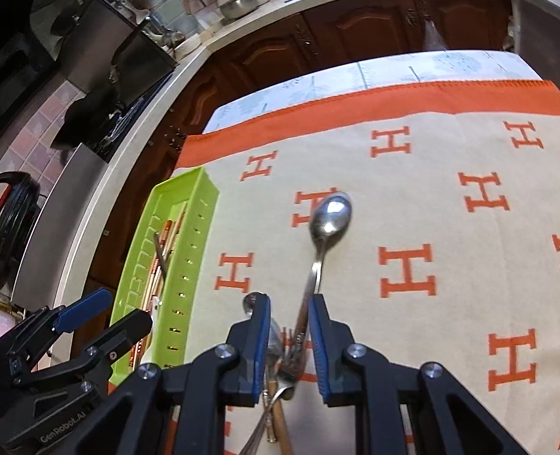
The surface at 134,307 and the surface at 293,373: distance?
The estimated distance from the surface at 293,373 to the surface at 134,307 is 0.248 m.
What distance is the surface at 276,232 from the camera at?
From where the picture was taken, the surface at 276,232 is about 0.272 m away.
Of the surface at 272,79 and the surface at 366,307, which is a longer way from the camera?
Out of the surface at 272,79 and the surface at 366,307, the one further from the camera is the surface at 272,79.
